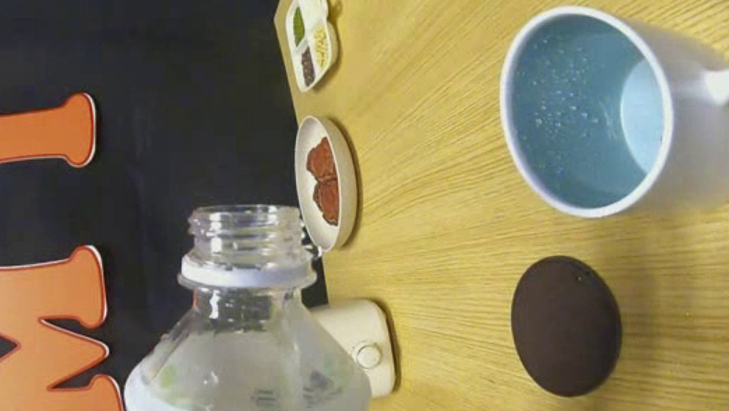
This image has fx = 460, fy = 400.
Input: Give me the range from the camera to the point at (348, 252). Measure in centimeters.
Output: Close to 65 centimeters.
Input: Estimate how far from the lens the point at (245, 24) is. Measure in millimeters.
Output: Looks like 872 millimeters.
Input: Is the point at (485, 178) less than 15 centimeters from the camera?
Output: no
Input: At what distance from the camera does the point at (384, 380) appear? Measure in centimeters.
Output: About 48 centimeters.
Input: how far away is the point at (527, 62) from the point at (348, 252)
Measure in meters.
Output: roughly 0.50 meters
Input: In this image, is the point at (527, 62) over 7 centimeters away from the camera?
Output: yes
